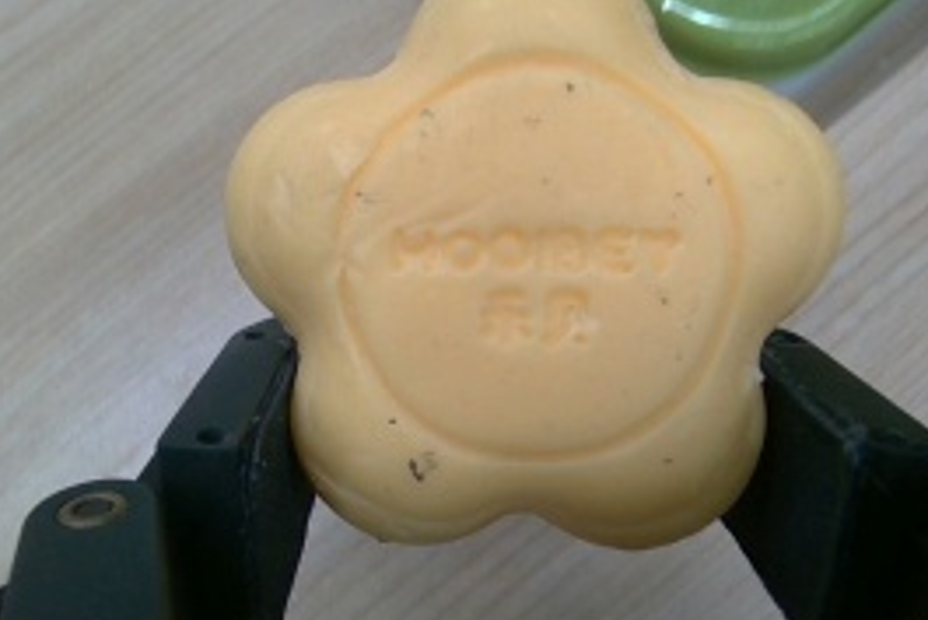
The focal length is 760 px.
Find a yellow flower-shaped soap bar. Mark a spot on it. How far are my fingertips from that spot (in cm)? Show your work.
Where the fingertips would meet: at (499, 411), depth ≈ 11.4 cm
Yellow flower-shaped soap bar: at (534, 211), depth ≈ 6.1 cm
Ahead = object depth − fingertip depth = 6.1 − 11.4 = -5.3 cm
Right of the fingertips ≈ -0.2 cm
Down from the fingertips ≈ -1.9 cm
Distance = √(ahead² + right² + down²) = √((-5.3)² + (-0.2)² + (-1.9)²) = 5.6 cm
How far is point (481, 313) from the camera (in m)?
0.06
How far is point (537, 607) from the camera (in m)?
0.15
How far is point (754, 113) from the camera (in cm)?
6.5
